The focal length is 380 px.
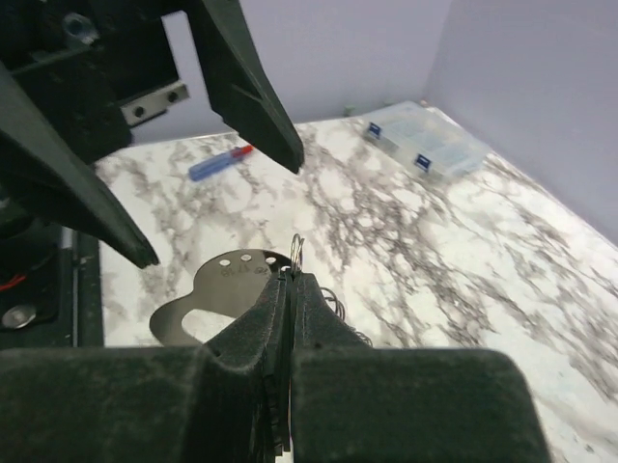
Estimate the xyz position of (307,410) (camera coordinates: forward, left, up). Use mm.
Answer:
(29, 0, -14)

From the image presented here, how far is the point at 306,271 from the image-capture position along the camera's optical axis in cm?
48.8

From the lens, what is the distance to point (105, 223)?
0.430 ft

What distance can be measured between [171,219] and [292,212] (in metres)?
0.172

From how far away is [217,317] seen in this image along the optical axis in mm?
427

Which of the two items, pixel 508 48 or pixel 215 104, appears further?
pixel 508 48

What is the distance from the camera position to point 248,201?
1.881 feet

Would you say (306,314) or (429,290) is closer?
(306,314)

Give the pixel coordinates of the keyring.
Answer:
(296, 249)

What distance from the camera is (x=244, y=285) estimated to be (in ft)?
1.506

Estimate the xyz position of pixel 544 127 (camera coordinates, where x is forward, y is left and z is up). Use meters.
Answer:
(0.647, -0.402, 0.184)

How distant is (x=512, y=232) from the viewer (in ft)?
1.883

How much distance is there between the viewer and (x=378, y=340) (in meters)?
0.425

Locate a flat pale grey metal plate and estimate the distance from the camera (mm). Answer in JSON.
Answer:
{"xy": [217, 287], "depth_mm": 455}

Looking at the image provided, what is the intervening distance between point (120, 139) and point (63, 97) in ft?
0.104

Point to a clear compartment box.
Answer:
(426, 146)

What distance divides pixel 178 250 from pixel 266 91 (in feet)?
1.217

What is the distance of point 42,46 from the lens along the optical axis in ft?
0.508

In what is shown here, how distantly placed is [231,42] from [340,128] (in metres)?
0.609
